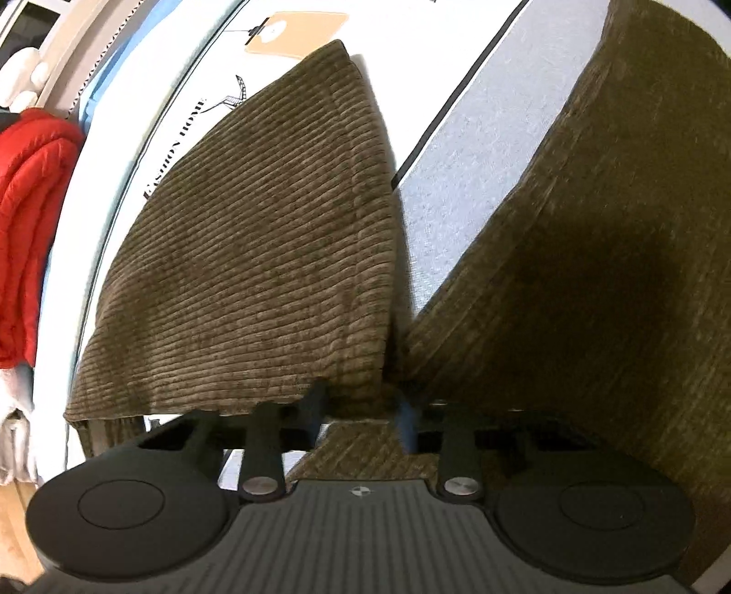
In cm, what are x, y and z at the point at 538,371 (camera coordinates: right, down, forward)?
(7.1, 2.6, 12.4)

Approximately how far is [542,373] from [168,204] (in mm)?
236

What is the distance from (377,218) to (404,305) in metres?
0.043

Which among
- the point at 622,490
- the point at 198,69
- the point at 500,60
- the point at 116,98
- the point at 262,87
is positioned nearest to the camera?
the point at 622,490

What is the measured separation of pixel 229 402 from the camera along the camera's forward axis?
0.164 metres

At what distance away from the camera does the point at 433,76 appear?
0.560 feet

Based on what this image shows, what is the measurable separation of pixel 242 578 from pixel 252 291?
15.1 cm

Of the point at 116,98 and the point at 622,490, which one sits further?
the point at 116,98

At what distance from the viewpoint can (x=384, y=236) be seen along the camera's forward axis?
0.520 ft

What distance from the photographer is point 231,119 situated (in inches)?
7.45

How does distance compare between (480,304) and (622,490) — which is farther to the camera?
(480,304)

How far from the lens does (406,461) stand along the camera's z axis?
5.47 inches

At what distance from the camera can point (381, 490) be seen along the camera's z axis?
0.057 m

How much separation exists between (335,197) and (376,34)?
14.9cm

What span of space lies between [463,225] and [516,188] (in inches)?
1.28

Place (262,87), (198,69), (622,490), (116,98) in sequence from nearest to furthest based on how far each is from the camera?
(622,490)
(262,87)
(198,69)
(116,98)

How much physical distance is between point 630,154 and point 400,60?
15.2cm

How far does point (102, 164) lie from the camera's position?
0.371m

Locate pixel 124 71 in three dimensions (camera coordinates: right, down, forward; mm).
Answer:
(-426, -419, 383)

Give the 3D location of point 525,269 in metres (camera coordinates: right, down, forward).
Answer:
(0.066, -0.015, 0.128)

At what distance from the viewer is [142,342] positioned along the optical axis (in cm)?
19.6

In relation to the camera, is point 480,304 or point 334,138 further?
point 334,138

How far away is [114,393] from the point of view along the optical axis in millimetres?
192
